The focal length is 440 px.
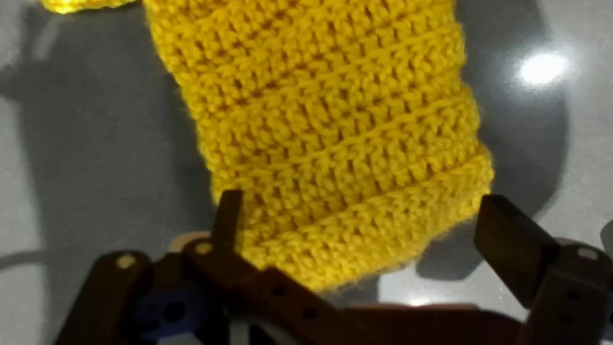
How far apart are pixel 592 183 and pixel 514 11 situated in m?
0.086

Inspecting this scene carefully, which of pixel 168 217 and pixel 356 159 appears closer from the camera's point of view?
pixel 356 159

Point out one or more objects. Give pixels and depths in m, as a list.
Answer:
- tabletop (609, 145): 0.208 m
- yellow crocheted cloth (329, 80): 0.161 m

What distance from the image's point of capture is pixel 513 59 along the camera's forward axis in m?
0.203

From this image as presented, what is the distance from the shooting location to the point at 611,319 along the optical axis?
11.9 cm

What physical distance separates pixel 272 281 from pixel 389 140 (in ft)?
0.281

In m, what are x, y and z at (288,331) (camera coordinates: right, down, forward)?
(-0.003, 0.029, 0.081)

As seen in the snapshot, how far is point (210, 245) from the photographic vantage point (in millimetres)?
115

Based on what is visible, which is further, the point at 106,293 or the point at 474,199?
the point at 474,199

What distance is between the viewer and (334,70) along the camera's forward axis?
0.162m

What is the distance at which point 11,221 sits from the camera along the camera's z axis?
0.608ft

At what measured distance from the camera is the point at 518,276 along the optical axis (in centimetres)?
13.9

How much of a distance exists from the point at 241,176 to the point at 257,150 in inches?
0.46

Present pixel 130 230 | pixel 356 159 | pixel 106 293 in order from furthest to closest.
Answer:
pixel 130 230 > pixel 356 159 > pixel 106 293

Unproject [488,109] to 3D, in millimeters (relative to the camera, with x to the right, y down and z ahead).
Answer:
(82, -28, 202)

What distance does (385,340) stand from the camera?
7.8 cm

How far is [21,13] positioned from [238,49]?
0.102 meters

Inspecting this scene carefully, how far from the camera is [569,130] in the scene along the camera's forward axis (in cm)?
20.6
